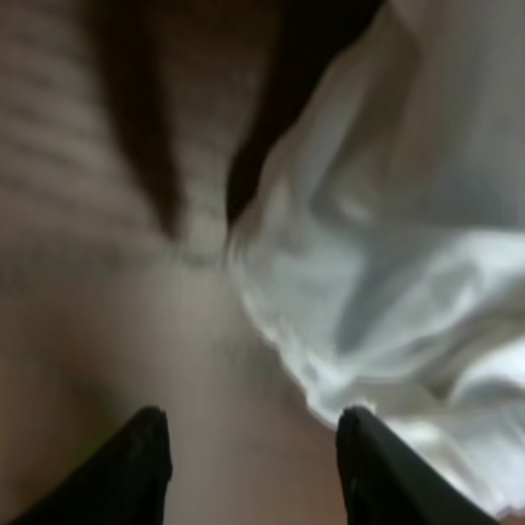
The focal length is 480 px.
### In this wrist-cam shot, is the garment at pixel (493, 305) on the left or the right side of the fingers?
Right.

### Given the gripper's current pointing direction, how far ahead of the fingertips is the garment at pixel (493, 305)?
About 30 mm.

